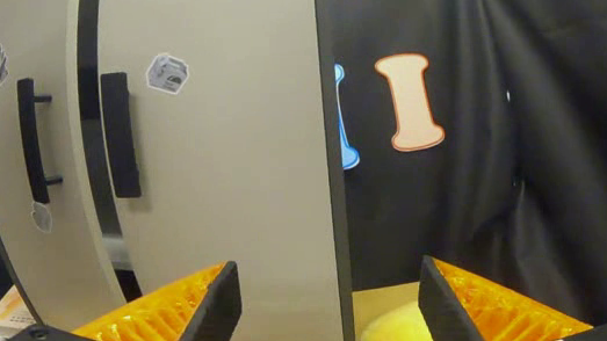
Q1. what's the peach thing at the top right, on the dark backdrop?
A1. a bone-shaped cutout

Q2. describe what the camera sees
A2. A gripper with orange ribbed fingers is in front of light grey cabinet-style doors with black handles, next to a black sheet with bone-shaped cutouts on it.

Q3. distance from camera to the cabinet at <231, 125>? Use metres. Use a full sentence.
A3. The distance between the lens and the cabinet at <231, 125> is 0.379 metres.

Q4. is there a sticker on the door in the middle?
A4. Yes, there's one near the top of that door.

